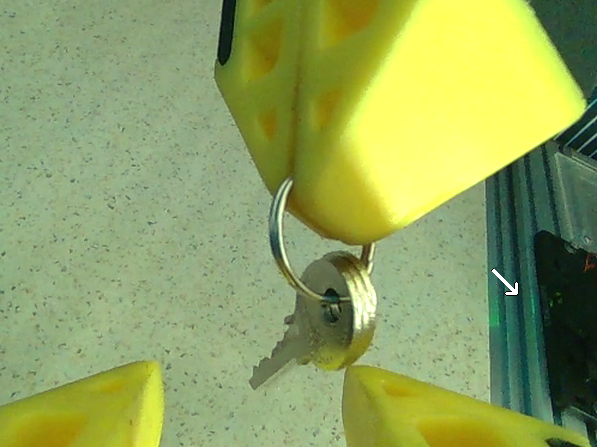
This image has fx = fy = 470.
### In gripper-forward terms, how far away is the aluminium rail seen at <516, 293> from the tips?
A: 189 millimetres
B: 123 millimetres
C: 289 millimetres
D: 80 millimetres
C

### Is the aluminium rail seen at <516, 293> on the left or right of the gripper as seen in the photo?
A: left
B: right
B

